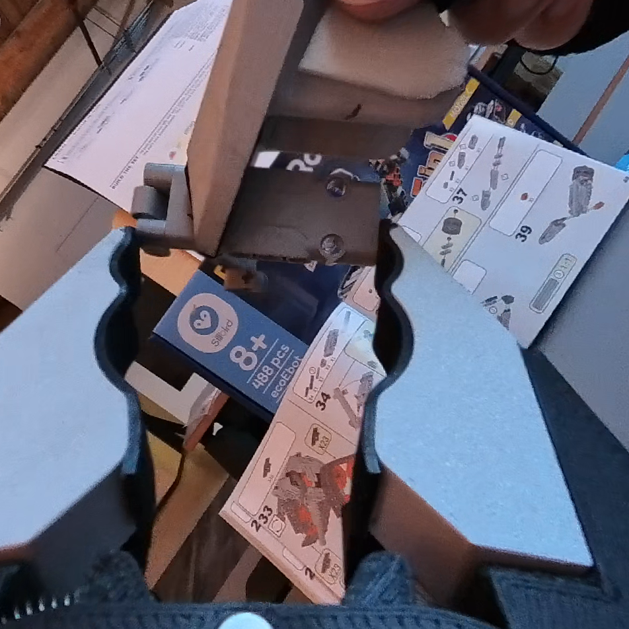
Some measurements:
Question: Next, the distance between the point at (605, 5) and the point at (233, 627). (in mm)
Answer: 177 millimetres or so.

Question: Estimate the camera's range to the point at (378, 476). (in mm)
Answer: I'd estimate 73 millimetres.

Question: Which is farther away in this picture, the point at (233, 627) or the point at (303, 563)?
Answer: The point at (303, 563) lies farther out.

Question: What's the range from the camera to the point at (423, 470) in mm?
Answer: Approximately 74 millimetres.

